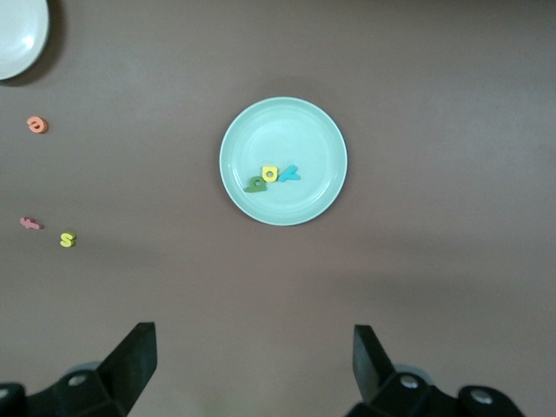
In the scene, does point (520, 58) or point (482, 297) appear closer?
point (520, 58)

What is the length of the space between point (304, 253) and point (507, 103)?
399 mm

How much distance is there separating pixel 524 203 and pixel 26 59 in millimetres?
827

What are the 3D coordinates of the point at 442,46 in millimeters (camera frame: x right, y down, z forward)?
(247, -249, 507)

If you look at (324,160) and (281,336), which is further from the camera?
(281,336)

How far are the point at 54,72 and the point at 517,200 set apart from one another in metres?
0.78

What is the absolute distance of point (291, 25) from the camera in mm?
508

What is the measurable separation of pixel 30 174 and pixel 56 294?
0.22 m

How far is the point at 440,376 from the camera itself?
0.61 meters

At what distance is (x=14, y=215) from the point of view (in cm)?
57.8

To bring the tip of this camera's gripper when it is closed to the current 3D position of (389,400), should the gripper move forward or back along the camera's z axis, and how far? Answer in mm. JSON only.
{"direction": "back", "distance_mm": 69}

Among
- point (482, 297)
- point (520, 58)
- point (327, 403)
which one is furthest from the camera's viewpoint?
point (327, 403)

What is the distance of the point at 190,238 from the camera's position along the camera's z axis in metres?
0.58

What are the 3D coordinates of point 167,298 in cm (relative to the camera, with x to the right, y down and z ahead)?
(-20.2, 15.9, 60.0)

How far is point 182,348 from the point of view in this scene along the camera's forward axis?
618mm

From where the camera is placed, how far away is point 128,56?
20.57 inches

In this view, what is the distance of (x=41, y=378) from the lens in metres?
0.64

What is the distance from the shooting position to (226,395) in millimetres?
634

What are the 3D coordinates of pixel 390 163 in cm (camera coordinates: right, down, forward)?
(17.8, -7.5, 54.2)

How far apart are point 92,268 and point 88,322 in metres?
0.11

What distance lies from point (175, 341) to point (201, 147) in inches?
14.09

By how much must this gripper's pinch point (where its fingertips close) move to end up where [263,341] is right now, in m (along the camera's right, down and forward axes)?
(-0.019, 0.180, 0.446)

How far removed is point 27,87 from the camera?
1.759ft

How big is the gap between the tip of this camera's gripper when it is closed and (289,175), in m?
0.40

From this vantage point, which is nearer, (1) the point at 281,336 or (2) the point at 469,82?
(2) the point at 469,82

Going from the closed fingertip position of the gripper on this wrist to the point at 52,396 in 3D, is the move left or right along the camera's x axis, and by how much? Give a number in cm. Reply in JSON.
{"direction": "left", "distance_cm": 5.7}

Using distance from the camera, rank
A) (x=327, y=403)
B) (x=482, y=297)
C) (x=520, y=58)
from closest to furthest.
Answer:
(x=520, y=58) < (x=482, y=297) < (x=327, y=403)
